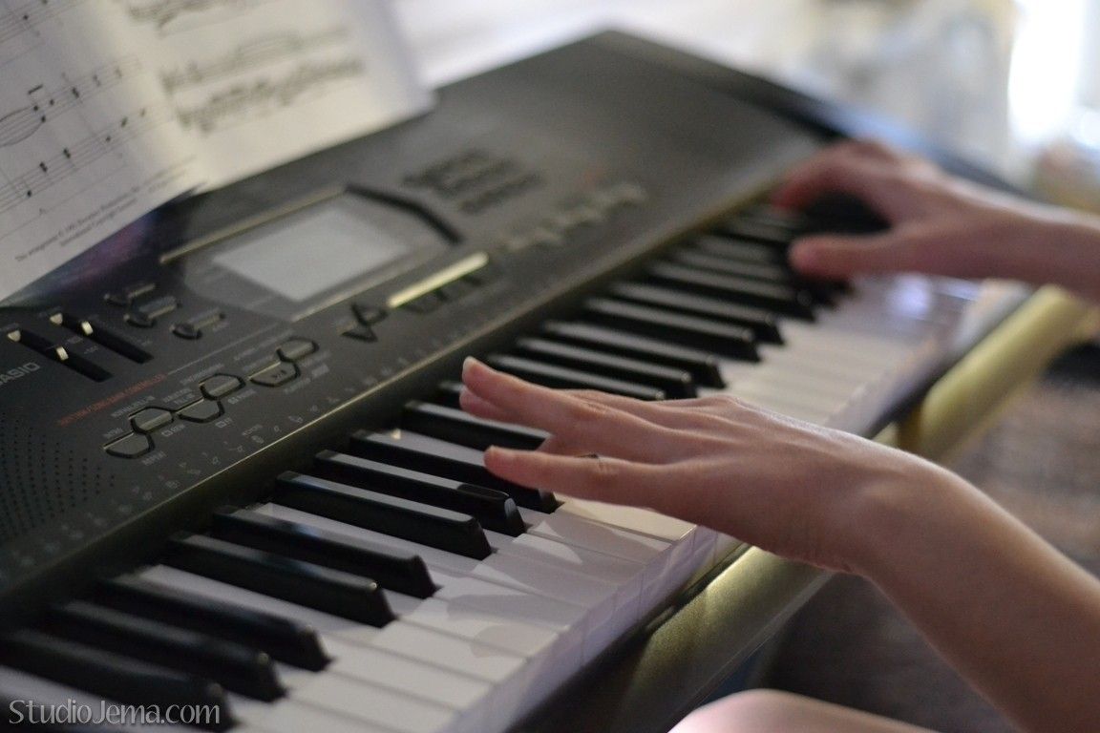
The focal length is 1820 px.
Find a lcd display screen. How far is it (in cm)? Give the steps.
Location: (310, 251)
Edges: (216, 263), (407, 244)
Span in pixels = √((407 − 216)² + (263 − 244)²) = 192 px
Physical span ≈ 8.2 cm
Depth = focal length × physical span ÷ span in pixels = 1820 × 8.2 ÷ 192 = 77.7 cm
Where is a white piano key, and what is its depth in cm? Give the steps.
Location: (464, 571)
Edges: (263, 505), (606, 619)
Span in pixels = √((606 − 263)² + (619 − 505)²) = 361 px
Physical span ≈ 12.3 cm
Depth = focal length × physical span ÷ span in pixels = 1820 × 12.3 ÷ 361 = 62.0 cm
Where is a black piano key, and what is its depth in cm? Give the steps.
Location: (167, 647)
Edges: (49, 612), (282, 687)
Span in pixels = √((282 − 49)² + (687 − 612)²) = 245 px
Physical span ≈ 7.6 cm
Depth = focal length × physical span ÷ span in pixels = 1820 × 7.6 ÷ 245 = 56.5 cm
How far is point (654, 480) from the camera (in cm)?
63.2
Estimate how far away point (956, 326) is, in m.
0.881
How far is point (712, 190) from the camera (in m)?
0.926
